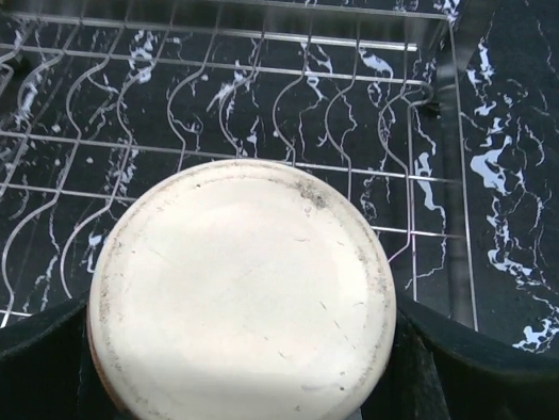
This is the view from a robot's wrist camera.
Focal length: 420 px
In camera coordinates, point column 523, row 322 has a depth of 11 inches.
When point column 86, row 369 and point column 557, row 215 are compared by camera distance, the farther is point column 557, row 215.
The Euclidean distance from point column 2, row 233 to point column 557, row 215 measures 17 inches.
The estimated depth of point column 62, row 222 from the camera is 12 inches.
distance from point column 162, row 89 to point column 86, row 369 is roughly 13 inches
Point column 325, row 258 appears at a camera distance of 4 inches.
